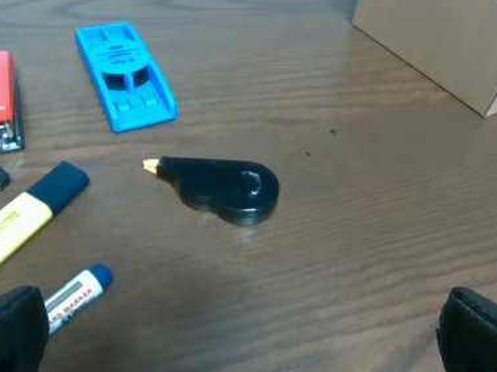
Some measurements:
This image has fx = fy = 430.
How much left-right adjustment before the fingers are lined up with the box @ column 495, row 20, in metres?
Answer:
right 0.208 metres
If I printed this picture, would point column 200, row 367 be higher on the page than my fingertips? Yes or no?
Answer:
no
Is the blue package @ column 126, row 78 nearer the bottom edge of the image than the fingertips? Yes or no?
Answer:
no
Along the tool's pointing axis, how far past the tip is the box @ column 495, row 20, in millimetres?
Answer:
around 290 millimetres
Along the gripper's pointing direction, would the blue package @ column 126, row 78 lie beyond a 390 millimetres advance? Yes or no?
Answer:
no
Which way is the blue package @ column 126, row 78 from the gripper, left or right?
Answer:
left
